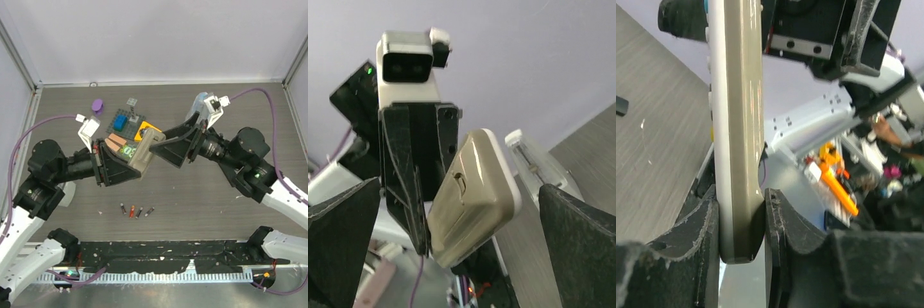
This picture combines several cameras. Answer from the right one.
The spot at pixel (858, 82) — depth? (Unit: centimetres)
about 53.1cm
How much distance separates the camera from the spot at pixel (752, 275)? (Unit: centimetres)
about 57.0cm
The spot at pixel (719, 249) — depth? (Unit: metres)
about 0.117m
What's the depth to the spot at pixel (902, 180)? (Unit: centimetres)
about 305.5cm
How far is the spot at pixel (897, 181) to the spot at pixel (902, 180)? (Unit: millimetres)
about 51mm
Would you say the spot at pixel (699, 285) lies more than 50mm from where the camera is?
yes
